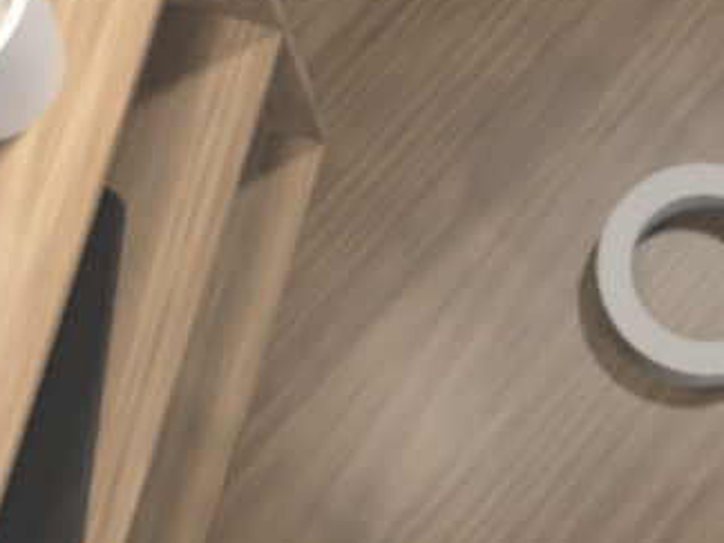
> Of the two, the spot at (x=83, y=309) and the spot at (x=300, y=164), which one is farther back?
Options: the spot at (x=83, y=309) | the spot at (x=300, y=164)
the spot at (x=300, y=164)
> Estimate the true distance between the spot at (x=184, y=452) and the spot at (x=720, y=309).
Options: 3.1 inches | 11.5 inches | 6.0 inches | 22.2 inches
11.5 inches
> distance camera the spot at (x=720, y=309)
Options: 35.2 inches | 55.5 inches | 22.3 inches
35.2 inches
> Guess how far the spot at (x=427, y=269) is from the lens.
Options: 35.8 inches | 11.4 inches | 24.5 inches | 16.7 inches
35.8 inches
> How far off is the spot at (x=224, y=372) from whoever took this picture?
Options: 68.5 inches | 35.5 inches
35.5 inches
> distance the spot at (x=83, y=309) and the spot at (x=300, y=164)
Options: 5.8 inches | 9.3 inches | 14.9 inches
9.3 inches
